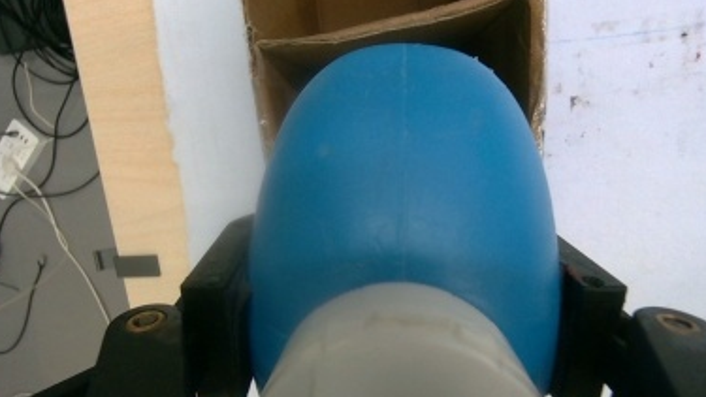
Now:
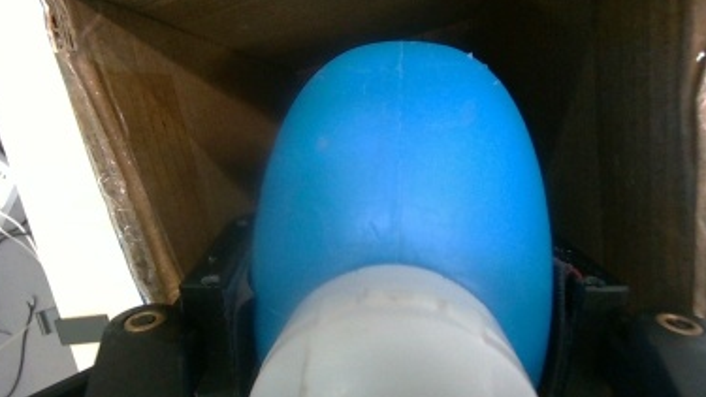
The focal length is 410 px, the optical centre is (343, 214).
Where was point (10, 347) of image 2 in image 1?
[17, 303]
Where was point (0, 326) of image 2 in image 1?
[10, 282]
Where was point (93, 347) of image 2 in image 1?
[144, 280]
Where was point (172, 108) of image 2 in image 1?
[286, 104]
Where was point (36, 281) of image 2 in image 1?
[48, 241]
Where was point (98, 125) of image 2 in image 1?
[268, 111]
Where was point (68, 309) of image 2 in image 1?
[127, 248]
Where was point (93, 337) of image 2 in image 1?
[145, 272]
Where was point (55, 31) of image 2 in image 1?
[257, 67]
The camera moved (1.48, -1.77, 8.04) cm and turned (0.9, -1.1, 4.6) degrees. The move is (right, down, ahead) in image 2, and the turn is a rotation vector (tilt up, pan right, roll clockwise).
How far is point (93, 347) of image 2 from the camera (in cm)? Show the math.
Same point in image 1: (144, 280)
Lens distortion: small
With the camera's turn undone = (144, 280) rotated by (-0.9, 1.1, -4.6) degrees = (159, 301)
Disparity in x = 159 − 93 = 66 px
Pixels from centre = 159 − 343 = -184 px
Depth = (focal length × move right − pixels from centre × move ahead) / disparity = (410 × 1.48 − (-184) × 8.04) / 66 = (606.8 − (-1479.36)) / 66 = 2086.16 / 66 = 31.6 cm
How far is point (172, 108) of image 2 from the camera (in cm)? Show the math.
Same point in image 1: (286, 104)
Lens distortion: small
With the camera's turn undone = (286, 104) rotated by (-0.9, 1.1, -4.6) degrees = (286, 116)
Disparity in x = 286 − 172 = 114 px
Pixels from centre = 286 − 343 = -57 px
Depth = (focal length × move right − pixels from centre × move ahead) / disparity = (410 × 1.48 − (-57) × 8.04) / 114 = (606.8 − (-458.28)) / 114 = 1065.08 / 114 = 9.3 cm
